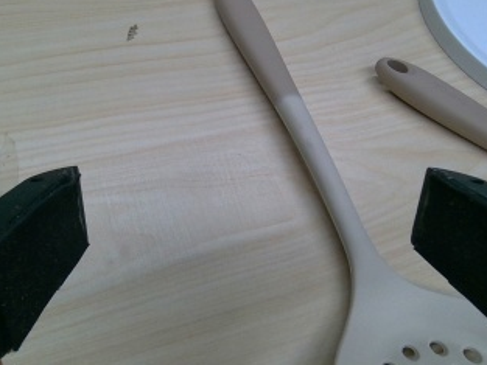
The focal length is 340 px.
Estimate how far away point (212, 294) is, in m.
0.162
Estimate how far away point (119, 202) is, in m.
0.178
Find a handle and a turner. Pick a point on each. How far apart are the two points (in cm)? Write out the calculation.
Handle: at (425, 92), depth ≈ 20.5 cm
Turner: at (414, 325), depth ≈ 15.4 cm
Gap across the image ≈ 12.6 cm
Depth gap = 20.5 − 15.4 = 5.1 cm
Straight-line distance = √(gap across the image² + depth gap²) = √(12.6² + 5.1²) = 13.6 cm
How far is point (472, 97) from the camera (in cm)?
22.4
